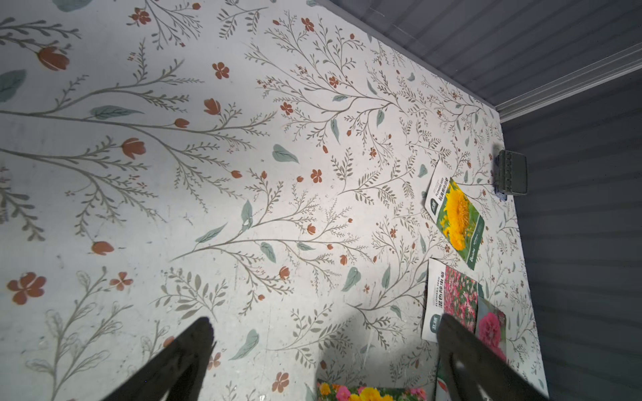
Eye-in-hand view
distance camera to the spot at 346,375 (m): 0.25
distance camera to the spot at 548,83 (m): 0.57
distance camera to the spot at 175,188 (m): 0.19
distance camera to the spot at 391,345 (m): 0.29
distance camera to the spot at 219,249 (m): 0.20
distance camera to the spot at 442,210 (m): 0.40
